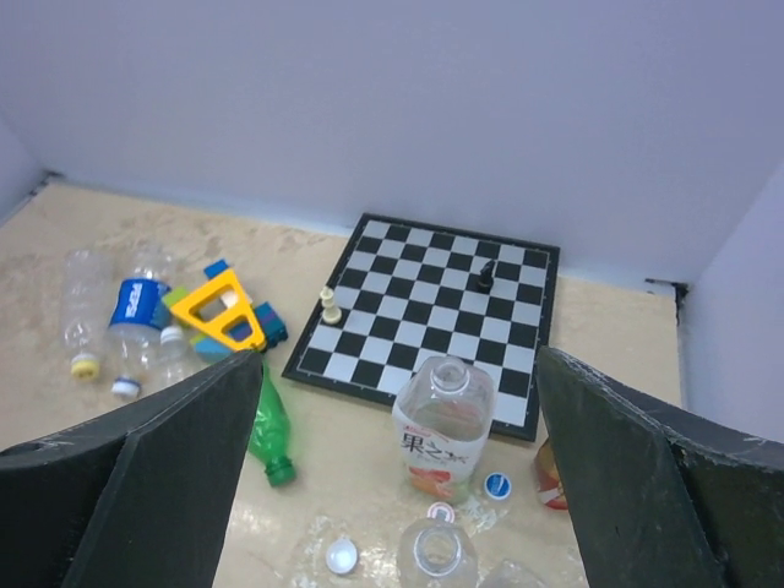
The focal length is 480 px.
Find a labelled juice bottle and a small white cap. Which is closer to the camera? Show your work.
Labelled juice bottle: pixel (442, 413), depth ≈ 38.9 cm
Small white cap: pixel (341, 554), depth ≈ 49.4 cm
Comparison: 38.9 < 49.4
Closer: labelled juice bottle
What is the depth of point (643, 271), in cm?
71.6
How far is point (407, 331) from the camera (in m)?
0.638
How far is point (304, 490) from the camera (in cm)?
53.8
